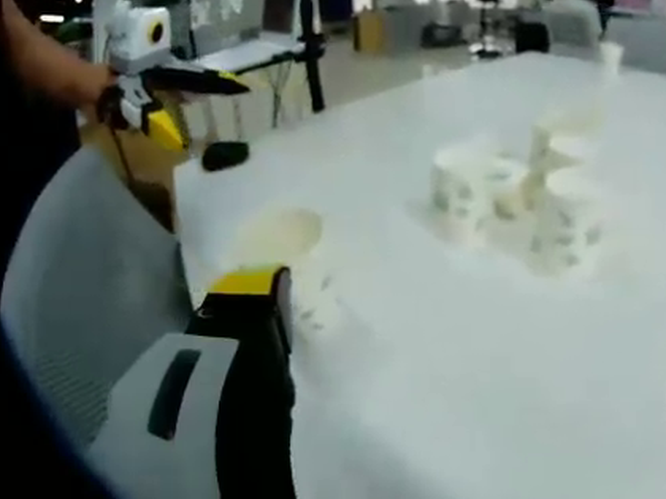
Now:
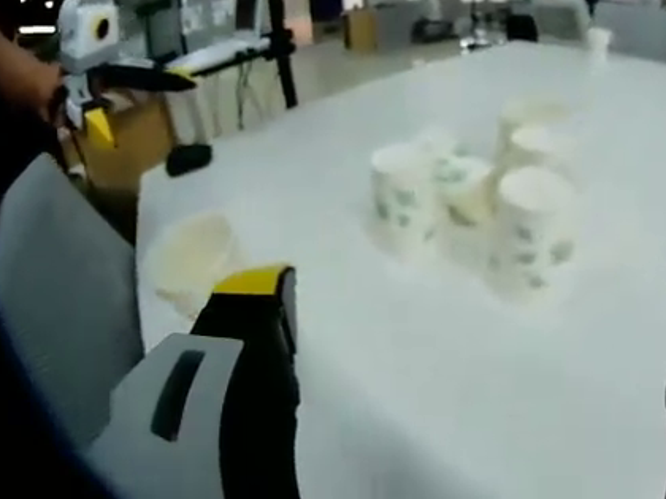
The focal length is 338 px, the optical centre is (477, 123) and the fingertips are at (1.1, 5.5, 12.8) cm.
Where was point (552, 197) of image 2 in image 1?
[589, 192]
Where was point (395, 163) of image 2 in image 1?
[455, 163]
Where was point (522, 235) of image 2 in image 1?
[564, 221]
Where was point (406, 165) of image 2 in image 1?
[464, 164]
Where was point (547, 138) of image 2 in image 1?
[577, 146]
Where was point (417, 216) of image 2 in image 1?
[472, 208]
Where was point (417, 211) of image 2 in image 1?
[472, 204]
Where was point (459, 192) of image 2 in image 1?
[503, 189]
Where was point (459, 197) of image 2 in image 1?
[503, 194]
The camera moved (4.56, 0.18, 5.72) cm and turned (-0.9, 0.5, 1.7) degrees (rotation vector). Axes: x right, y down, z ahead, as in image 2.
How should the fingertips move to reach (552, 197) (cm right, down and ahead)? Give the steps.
Match in image 1: (589, 192)
Lens distortion: too large to triangulate
Depth by eye ≈ 21.2 cm
Right of the camera ≈ 4.8 cm
Down from the camera ≈ 4.8 cm
From the fingertips = (right, down, depth) - fingertips = (4.8, 4.8, 21.2) - (1.1, 5.5, 12.8) = (3.7, -0.7, 8.4) cm
Would the fingertips close on that exact spot? no
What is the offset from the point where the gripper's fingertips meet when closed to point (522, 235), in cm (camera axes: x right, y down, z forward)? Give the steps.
Match in image 1: (564, 221)
Lens distortion: too large to triangulate
Depth by eye ≈ 20.0 cm
Right of the camera ≈ 2.8 cm
Down from the camera ≈ 6.9 cm
From the fingertips = (right, down, depth) - fingertips = (2.8, 6.9, 20.0) - (1.1, 5.5, 12.8) = (1.7, 1.4, 7.2) cm
Would the fingertips close on that exact spot? no
